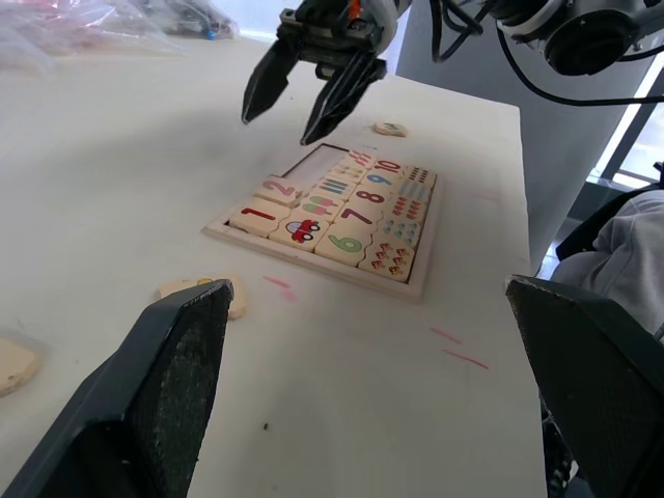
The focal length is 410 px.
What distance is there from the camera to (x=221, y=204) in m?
0.262

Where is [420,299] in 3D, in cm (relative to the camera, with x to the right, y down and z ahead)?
(4.8, 2.7, 21.9)

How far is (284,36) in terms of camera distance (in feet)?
0.928

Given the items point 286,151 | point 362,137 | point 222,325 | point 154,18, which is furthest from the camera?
point 154,18

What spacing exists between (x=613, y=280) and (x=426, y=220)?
696mm

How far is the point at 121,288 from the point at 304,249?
95mm

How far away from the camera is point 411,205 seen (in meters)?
0.307

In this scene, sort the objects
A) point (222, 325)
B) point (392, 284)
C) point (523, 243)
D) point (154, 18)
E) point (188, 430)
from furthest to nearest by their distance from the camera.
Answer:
point (154, 18), point (523, 243), point (392, 284), point (222, 325), point (188, 430)

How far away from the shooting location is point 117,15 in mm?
566

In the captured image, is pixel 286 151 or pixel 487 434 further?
pixel 286 151

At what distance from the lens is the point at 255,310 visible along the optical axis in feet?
0.621

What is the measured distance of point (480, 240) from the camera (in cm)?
29.0

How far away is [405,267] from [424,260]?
0.020 metres

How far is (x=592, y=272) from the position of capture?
855 millimetres

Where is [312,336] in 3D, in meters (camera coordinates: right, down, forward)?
(-0.008, 0.039, 0.183)

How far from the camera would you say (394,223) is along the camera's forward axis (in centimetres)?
27.8

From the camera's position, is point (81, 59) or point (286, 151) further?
point (81, 59)

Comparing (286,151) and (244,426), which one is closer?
(244,426)

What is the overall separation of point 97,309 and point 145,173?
134 millimetres

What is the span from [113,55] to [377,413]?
0.574 m

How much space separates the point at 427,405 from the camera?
163 mm

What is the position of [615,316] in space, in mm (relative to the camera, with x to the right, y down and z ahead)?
(50, 12, 72)

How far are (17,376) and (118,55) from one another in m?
0.525
